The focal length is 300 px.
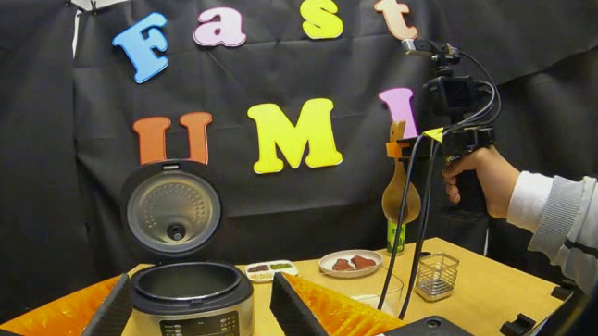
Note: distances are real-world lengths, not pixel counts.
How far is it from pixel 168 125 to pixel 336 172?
674 mm

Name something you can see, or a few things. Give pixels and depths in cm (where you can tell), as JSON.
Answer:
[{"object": "rice cooker", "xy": [191, 308], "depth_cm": 38.3}, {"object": "clear container", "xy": [392, 290]}, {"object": "wire chopstick holder", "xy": [437, 276]}, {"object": "small plate", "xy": [351, 264], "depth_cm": 86.9}]

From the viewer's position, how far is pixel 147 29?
39.80 inches

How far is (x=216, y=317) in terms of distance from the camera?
39.4cm

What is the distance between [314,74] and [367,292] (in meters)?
0.902

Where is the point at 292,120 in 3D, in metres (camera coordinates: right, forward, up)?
(-0.019, 1.127, 0.204)

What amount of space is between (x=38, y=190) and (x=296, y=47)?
118.1 cm

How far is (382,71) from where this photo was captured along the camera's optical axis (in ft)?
3.771

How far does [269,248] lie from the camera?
1.083m

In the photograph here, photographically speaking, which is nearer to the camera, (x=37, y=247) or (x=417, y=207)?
(x=417, y=207)

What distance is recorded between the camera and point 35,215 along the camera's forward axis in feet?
2.293

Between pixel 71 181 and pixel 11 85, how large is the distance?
494 mm

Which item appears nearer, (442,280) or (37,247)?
(442,280)

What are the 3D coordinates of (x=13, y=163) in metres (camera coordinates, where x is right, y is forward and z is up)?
(-0.905, 0.621, 0.003)

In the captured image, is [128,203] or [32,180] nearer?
[128,203]

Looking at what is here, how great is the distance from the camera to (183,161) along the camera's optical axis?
52.8 centimetres

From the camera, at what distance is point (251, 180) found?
1.090m

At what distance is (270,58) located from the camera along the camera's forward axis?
1.110m
